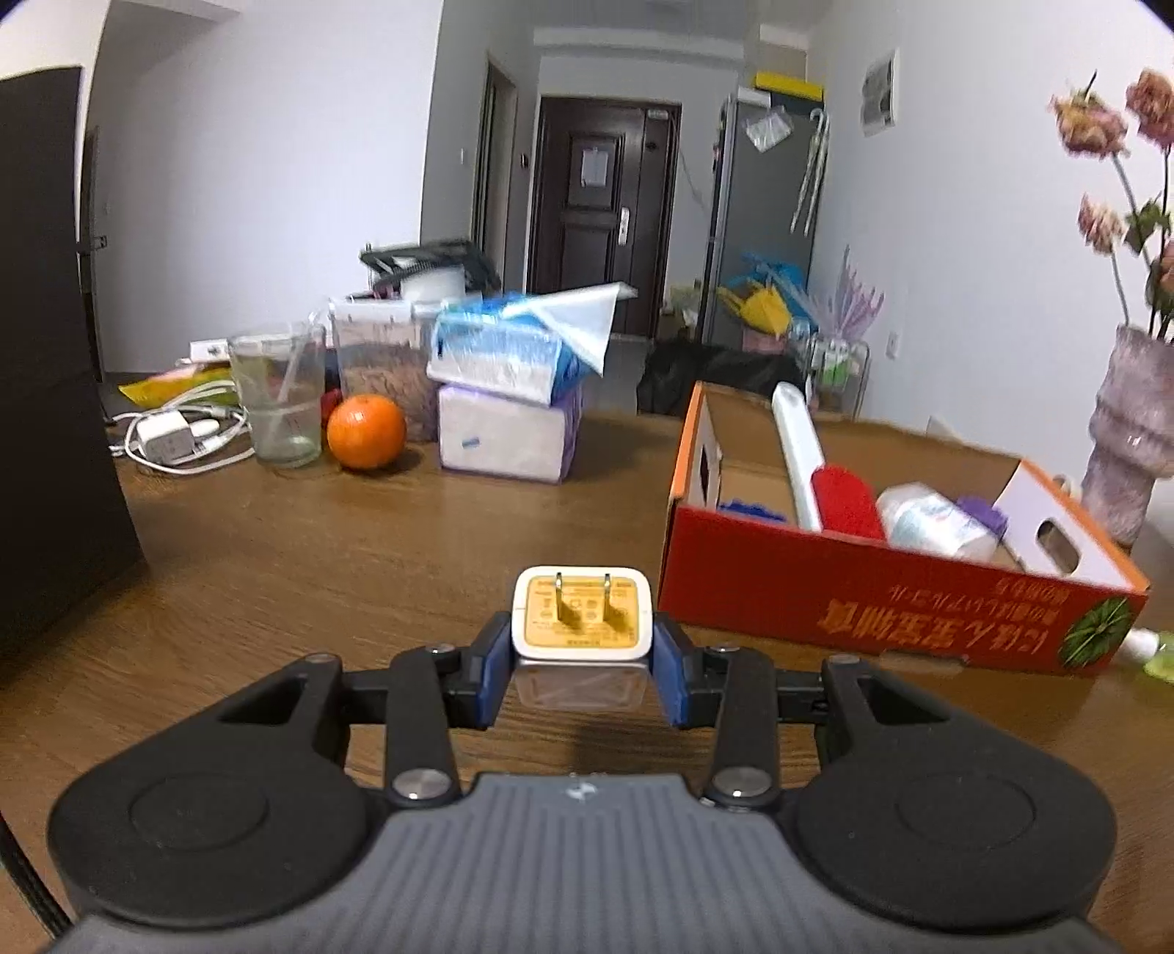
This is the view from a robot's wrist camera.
Q1. I'd like to know the width of the white charger plug at x=582, y=615. Give it in inches.
A1. ~1.3 in

Q2. Next, the distance between the red box at x=881, y=588 and the table at x=309, y=558. Give it in inches.
A2. ~12.8 in

Q3. Which of these is closer to the viewer: the table at x=309, y=558 or the white charger plug at x=582, y=615?
A3. the white charger plug

